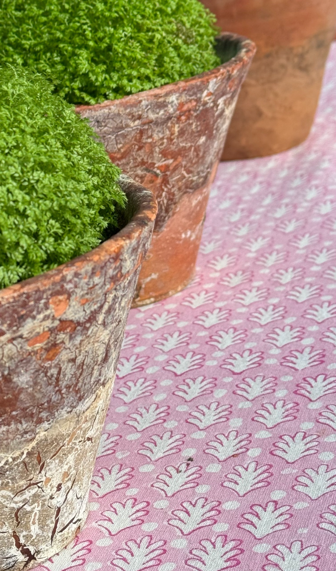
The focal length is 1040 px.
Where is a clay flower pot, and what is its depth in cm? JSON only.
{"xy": [175, 157], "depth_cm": 52.2}
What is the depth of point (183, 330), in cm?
54.9
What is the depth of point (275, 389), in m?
0.496
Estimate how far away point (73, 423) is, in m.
0.394
